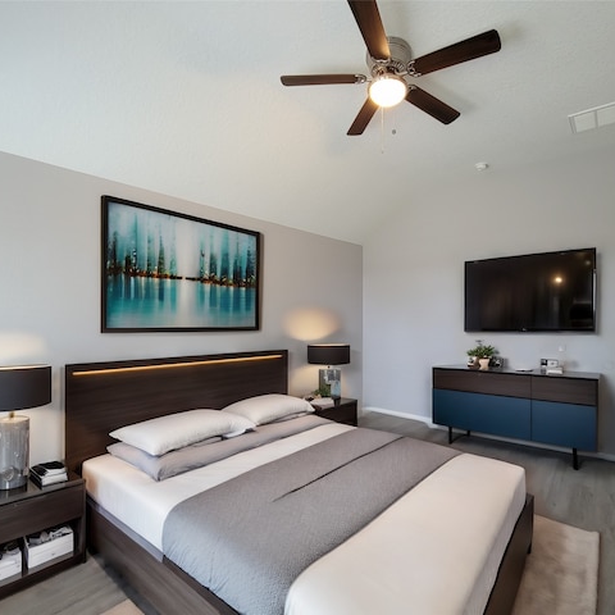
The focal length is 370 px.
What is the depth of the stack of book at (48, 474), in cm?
216.2
